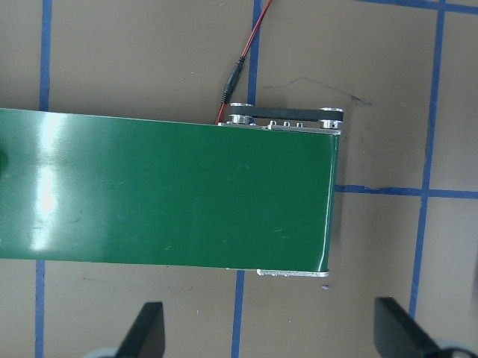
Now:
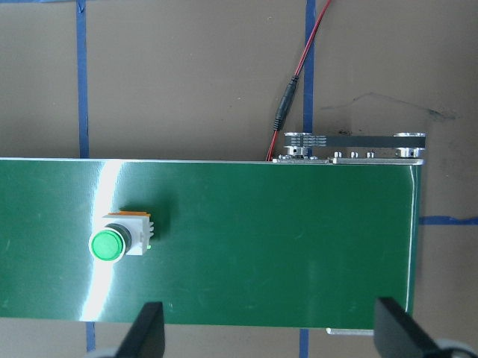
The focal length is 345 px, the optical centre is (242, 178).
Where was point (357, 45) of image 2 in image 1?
[295, 36]
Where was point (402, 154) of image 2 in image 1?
[325, 125]
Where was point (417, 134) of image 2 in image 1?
[337, 109]
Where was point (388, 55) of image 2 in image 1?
[320, 47]
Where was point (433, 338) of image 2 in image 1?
[347, 290]
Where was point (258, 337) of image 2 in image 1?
[199, 287]
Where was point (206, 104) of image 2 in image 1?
[162, 74]
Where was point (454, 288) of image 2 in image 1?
[366, 246]
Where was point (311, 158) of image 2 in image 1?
[251, 124]
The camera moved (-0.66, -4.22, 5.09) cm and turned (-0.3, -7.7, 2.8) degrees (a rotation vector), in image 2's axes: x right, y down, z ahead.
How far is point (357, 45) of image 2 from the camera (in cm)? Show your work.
In image 1: (295, 36)
Lens distortion: small
With the camera's turn undone = (295, 36) rotated by (0.3, 7.7, -2.8) degrees = (337, 26)
Shift in x = 337 − 357 = -20 px
Pixels from centre = 337 − 242 = 95 px
Depth = (focal length × move right − pixels from centre × move ahead) / shift = (345 × (-0.66) − 95 × 5.09) / (-20) = (-227.7 − 483.55) / (-20) = -711.25 / (-20) = 35.6 cm
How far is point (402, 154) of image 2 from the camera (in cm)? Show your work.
In image 1: (325, 125)
Lens distortion: small
With the camera's turn undone = (325, 125) rotated by (0.3, 7.7, -2.8) degrees = (373, 116)
Shift in y = 116 − 154 = -38 px
Pixels from centre = 116 − 178 = -62 px
Depth = (focal length × move down − pixels from centre × move ahead) / shift = (345 × (-4.22) − (-62) × 5.09) / (-38) = (-1455.9 − (-315.58)) / (-38) = -1140.32 / (-38) = 30.0 cm
